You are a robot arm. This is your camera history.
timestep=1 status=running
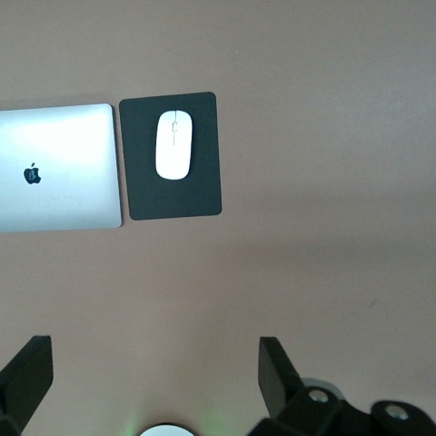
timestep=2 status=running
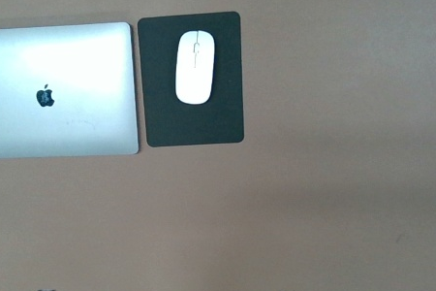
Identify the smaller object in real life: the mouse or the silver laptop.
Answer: mouse
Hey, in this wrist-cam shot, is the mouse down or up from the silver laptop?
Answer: up
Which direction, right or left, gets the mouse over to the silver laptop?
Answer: left
